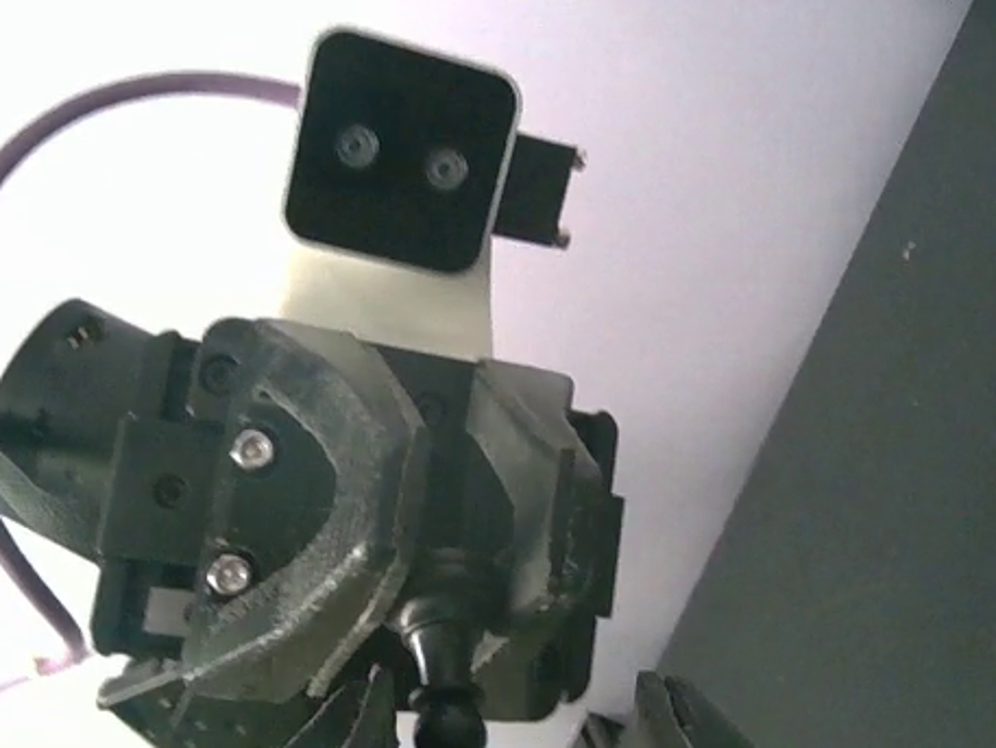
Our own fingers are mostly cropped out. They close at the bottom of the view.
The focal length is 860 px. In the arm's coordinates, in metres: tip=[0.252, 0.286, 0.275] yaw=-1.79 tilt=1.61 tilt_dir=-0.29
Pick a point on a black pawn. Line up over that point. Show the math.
Black pawn: at (441, 720)
Where the gripper would land: (515, 722)
Offset right in the picture: about -0.001 m
Offset up in the picture: about -0.003 m
Picture right, in the arm's axes = (cos(yaw), sin(yaw)) = (cos(-1.79), sin(-1.79)) = (-0.217, -0.976)
Picture up, in the arm's axes = (-sin(yaw), cos(yaw)) = (0.976, -0.217)
Move = offset right * picture right + offset up * picture up = -0.001 * (-0.217, -0.976) + (-0.003) * (0.976, -0.217) = (-0.003, 0.002) m
New position = tip + move = (0.252, 0.286) + (-0.003, 0.002) = (0.249, 0.288) m
Length of the move = sqrt((-0.003)^2 + 0.002^2) = 0.004 m
Lined up to begin with (within 0.02 m)? 0.004 < 0.02, so yes
